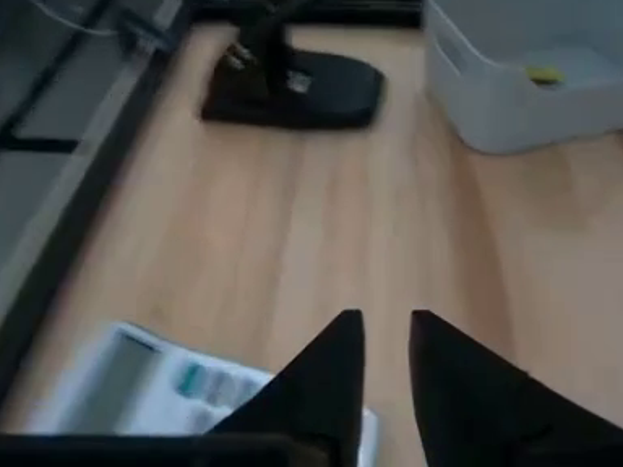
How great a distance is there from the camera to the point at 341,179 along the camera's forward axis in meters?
0.393

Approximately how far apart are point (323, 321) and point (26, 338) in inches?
6.63

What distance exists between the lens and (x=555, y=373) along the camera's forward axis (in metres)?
0.282

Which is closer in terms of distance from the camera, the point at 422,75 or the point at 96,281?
the point at 96,281

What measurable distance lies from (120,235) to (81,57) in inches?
82.97

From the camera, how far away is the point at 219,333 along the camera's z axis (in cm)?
31.2

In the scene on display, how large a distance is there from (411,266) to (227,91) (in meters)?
0.211

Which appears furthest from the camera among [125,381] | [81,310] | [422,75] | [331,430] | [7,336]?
[422,75]

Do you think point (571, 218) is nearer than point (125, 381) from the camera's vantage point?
No

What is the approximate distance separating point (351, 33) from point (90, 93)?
1.757 metres

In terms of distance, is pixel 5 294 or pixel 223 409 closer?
pixel 223 409

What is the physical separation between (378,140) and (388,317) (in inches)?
6.51

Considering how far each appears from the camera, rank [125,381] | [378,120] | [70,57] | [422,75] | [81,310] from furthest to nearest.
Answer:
[70,57] > [422,75] > [378,120] > [81,310] > [125,381]

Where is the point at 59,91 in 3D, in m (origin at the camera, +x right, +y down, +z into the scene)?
(-0.940, -0.530, 2.039)

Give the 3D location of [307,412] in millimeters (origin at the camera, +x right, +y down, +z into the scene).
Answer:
(0, 22, 63)

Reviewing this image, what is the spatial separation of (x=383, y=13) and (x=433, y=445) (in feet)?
1.697

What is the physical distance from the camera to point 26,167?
1767 mm

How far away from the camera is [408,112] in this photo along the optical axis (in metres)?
0.441

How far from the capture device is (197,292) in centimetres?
33.2

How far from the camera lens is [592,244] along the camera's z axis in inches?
13.40

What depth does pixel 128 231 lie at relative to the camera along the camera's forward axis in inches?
14.52

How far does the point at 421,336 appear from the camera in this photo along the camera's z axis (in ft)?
0.307

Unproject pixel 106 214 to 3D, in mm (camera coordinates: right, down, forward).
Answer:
(-144, -13, 380)
